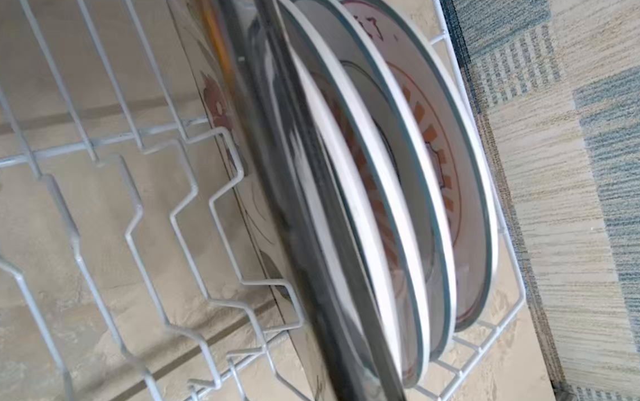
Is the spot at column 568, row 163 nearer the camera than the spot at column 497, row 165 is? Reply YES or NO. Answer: YES
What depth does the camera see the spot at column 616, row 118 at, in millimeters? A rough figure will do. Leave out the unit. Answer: 428
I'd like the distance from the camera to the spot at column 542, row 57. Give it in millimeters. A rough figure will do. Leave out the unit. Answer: 474
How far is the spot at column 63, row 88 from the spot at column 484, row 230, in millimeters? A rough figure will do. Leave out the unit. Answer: 240
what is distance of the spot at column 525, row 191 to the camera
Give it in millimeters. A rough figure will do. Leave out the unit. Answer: 534
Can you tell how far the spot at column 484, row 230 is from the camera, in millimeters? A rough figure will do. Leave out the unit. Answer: 155
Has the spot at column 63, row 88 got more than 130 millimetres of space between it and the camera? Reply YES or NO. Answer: YES
